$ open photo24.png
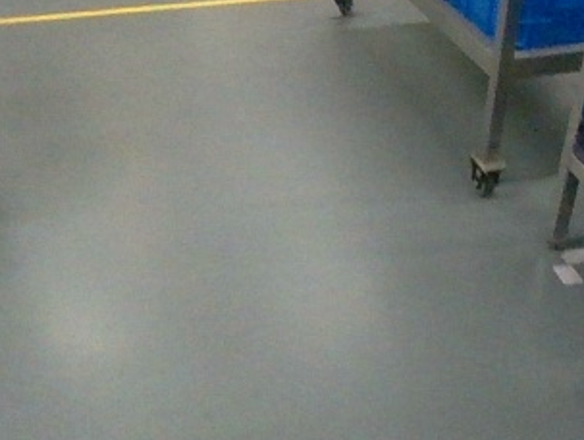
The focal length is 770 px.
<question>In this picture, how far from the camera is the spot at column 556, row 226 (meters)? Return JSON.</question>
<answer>{"estimate_m": 1.85}</answer>
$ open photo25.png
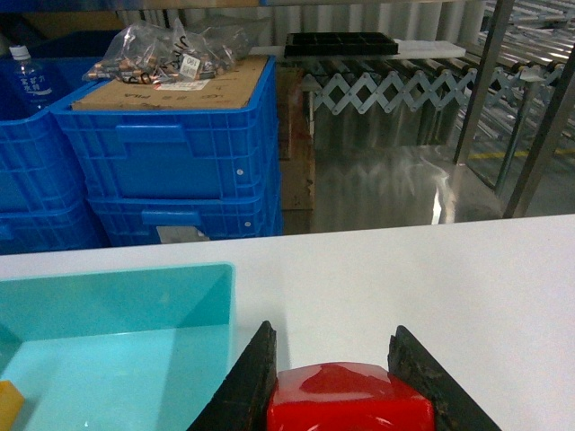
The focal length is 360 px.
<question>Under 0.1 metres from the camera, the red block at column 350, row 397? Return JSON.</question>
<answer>{"estimate": true}</answer>
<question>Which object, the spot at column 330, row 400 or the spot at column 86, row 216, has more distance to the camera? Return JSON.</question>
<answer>{"estimate": "spot at column 86, row 216"}</answer>
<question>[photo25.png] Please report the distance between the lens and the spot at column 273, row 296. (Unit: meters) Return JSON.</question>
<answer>{"estimate_m": 0.50}</answer>
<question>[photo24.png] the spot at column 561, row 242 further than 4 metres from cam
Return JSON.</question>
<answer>{"estimate": false}</answer>
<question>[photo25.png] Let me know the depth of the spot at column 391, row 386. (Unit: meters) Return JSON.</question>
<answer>{"estimate_m": 0.07}</answer>
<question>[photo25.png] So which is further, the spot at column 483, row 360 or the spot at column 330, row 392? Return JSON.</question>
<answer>{"estimate": "spot at column 483, row 360"}</answer>
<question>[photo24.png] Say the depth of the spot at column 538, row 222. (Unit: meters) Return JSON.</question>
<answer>{"estimate_m": 1.97}</answer>
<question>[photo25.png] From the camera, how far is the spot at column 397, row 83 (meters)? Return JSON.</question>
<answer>{"estimate_m": 1.43}</answer>
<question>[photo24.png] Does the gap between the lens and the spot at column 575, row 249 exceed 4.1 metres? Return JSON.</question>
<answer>{"estimate": false}</answer>
